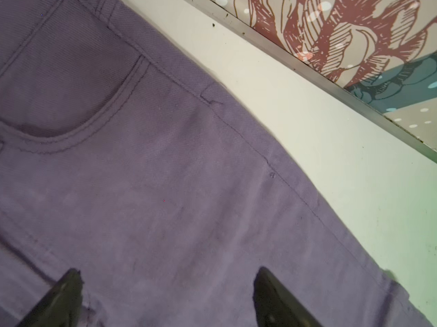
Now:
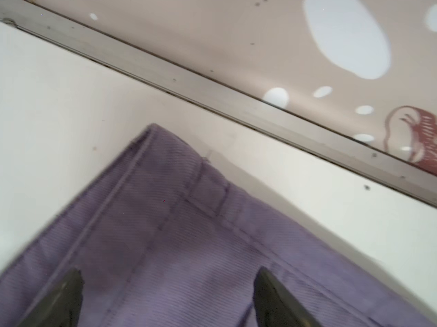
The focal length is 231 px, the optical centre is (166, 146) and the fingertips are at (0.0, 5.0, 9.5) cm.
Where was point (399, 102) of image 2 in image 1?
out of view
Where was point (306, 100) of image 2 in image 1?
out of view
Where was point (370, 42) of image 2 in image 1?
out of view
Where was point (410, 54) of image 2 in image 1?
out of view
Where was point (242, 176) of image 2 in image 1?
[123, 0]
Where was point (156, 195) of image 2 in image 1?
out of view
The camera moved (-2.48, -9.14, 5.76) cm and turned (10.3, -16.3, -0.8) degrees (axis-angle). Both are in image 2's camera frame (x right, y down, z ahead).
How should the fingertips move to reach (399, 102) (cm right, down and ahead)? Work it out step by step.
Same point in image 1: out of view, so can't triangulate
Estimated depth ≈ 14.2 cm
Right of the camera = (x - centre x) · depth / focal length = (399 - 166) · 14.2 / 231 = 14.3 cm
Down from the camera = (y - centre y) · depth / focal length = (102 - 146) · 14.2 / 231 = -2.7 cm
From the fingertips = (right, down, depth) - fingertips = (14.3, -2.7, 14.2) - (0.0, 5.0, 9.5) = (14.3, -7.7, 4.7) cm
Between the fingers? no
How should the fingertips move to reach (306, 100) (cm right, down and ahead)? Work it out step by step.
Same point in image 1: out of view, so can't triangulate
Estimated depth ≈ 16.8 cm
Right of the camera = (x - centre x) · depth / focal length = (306 - 166) · 16.8 / 231 = 10.2 cm
Down from the camera = (y - centre y) · depth / focal length = (100 - 146) · 16.8 / 231 = -3.3 cm
From the fingertips = (right, down, depth) - fingertips = (10.2, -3.3, 16.8) - (0.0, 5.0, 9.5) = (10.2, -8.3, 7.3) cm
Between the fingers? no
